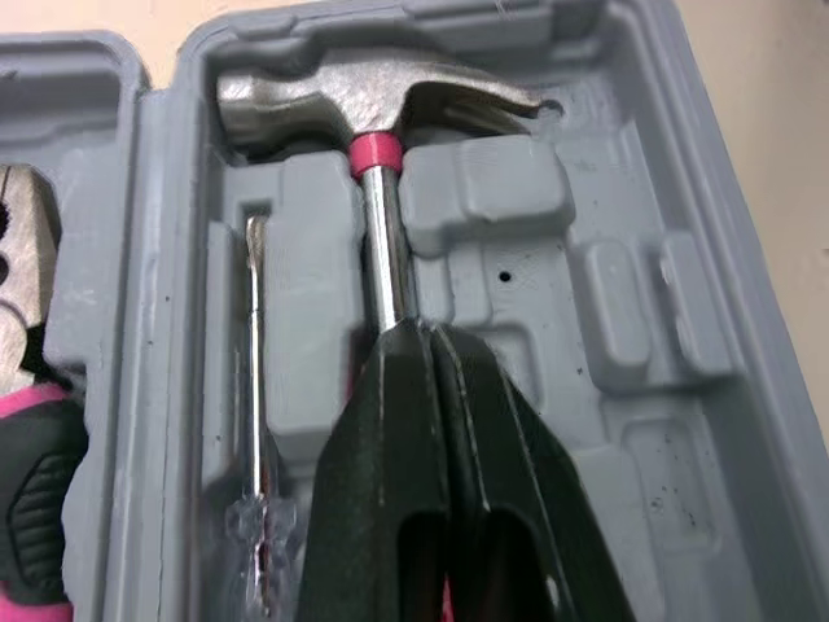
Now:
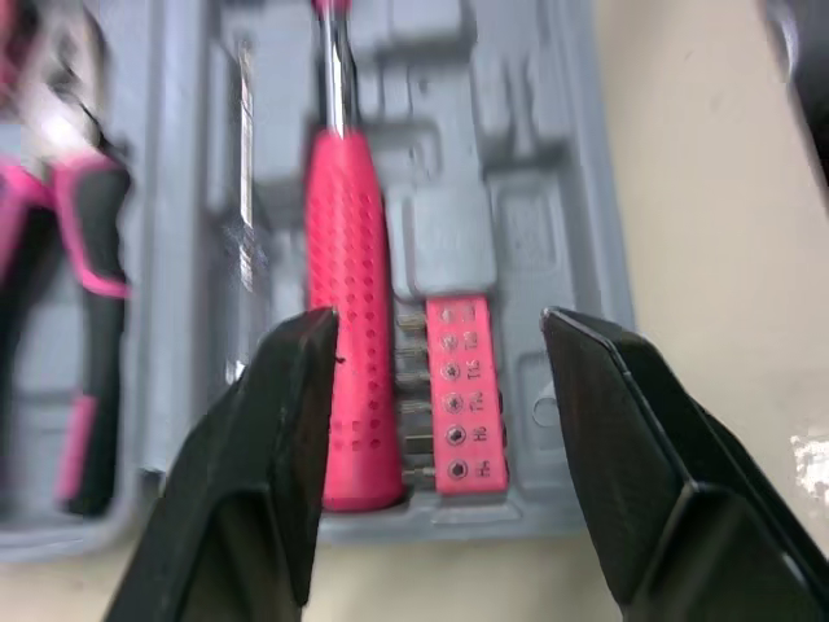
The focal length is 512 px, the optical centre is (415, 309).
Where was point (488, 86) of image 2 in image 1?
[599, 280]
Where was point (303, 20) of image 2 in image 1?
[339, 187]
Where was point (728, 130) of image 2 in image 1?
out of view
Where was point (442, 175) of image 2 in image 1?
[540, 406]
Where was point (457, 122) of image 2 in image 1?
[556, 327]
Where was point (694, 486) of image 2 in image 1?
on the gripper
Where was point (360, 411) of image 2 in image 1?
out of view
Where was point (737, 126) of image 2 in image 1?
out of view
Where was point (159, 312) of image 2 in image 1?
out of view
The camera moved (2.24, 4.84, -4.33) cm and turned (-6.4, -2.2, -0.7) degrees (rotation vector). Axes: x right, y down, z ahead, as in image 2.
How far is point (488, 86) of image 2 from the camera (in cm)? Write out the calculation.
In image 1: (599, 280)
Lens distortion: small
Without the rotation = (599, 280) rotated by (6.4, 2.2, 0.7) degrees = (625, 224)
Disparity in y = 224 - 86 = 138 px
Pixels from centre = 224 - 309 = -85 px
Depth = (focal length × move down - pixels from centre × move ahead) / disparity = (512 × 4.84 - (-85) × (-4.33)) / 138 = (2478.08 - 368.05) / 138 = 2110.03 / 138 = 15.3 cm
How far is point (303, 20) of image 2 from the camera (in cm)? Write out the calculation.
In image 1: (339, 187)
Lens distortion: small
Without the rotation = (339, 187) rotated by (6.4, 2.2, 0.7) degrees = (359, 125)
Disparity in y = 125 - 20 = 105 px
Pixels from centre = 125 - 309 = -184 px
Depth = (focal length × move down - pixels from centre × move ahead) / disparity = (512 × 4.84 - (-184) × (-4.33)) / 105 = (2478.08 - 796.72) / 105 = 1681.36 / 105 = 16.0 cm
